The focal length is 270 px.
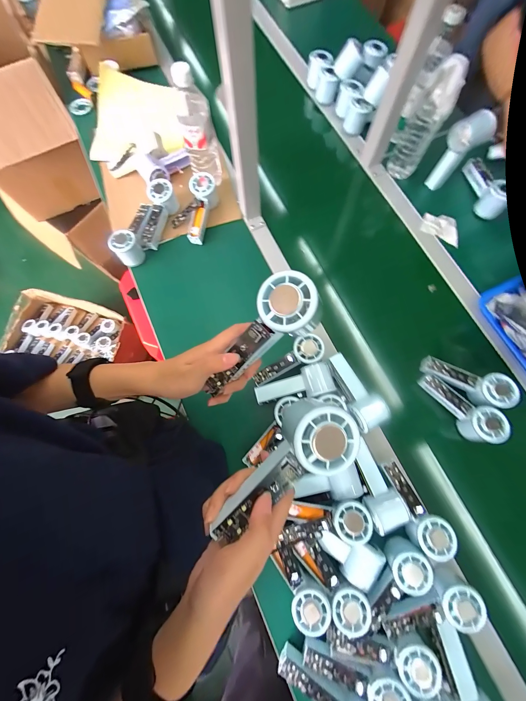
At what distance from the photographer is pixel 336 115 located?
27.82 inches

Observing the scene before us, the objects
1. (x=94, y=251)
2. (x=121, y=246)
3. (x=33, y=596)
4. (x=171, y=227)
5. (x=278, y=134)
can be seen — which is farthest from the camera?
(x=94, y=251)

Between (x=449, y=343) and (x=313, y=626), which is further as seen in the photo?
(x=449, y=343)

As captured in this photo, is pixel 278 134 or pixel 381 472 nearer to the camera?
pixel 381 472

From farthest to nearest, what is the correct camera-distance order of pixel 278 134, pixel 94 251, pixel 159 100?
pixel 94 251, pixel 278 134, pixel 159 100

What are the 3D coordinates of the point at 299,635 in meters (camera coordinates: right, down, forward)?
(0.060, 0.473, 0.441)

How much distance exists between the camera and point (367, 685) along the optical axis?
0.383m

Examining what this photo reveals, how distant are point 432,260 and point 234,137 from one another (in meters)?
0.538

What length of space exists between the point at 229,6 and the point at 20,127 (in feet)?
2.425

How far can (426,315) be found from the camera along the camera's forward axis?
705 millimetres

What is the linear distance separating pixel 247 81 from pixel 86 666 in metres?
0.785

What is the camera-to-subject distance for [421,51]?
1.614ft

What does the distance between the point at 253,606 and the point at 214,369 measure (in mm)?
966

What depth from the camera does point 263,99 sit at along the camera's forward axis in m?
0.817

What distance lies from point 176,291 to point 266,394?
16.52 inches

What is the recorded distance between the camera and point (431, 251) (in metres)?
0.629

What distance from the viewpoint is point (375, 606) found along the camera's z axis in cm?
42.0

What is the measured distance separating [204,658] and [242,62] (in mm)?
762

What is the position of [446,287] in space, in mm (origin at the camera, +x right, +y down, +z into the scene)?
(457, -157, 663)

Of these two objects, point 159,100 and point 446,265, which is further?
point 159,100

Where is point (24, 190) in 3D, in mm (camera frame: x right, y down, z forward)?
(-773, -520, 863)

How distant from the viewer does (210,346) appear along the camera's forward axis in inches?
11.04

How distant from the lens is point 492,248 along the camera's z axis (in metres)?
0.615
